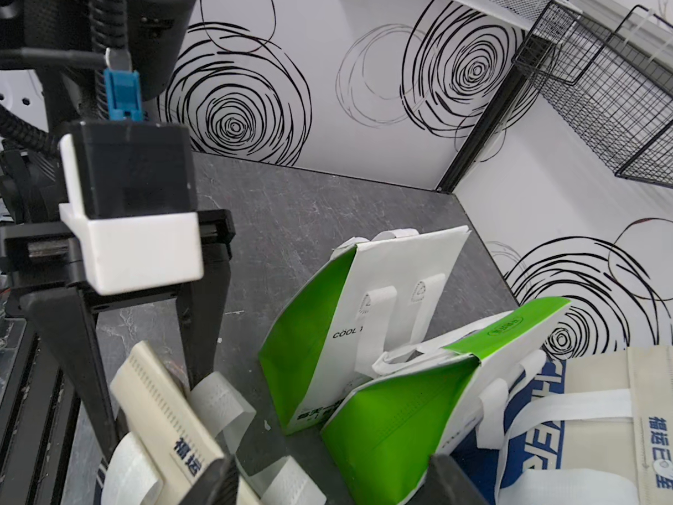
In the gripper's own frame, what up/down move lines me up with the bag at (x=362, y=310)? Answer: down: 7.7 centimetres
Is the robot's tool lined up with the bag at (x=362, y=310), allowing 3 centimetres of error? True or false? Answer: false
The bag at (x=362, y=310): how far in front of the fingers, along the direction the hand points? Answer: about 18.7 centimetres
